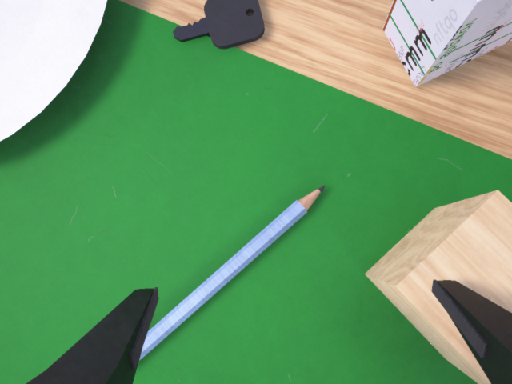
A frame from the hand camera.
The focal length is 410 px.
the spot at pixel column 425, row 382 lateral side relative to the gripper: Right.
sensor-to-pencil at column 228, row 271 distance: 188mm.
forward distance from fingertips along the tool axis to the key at column 226, row 24: 120mm.
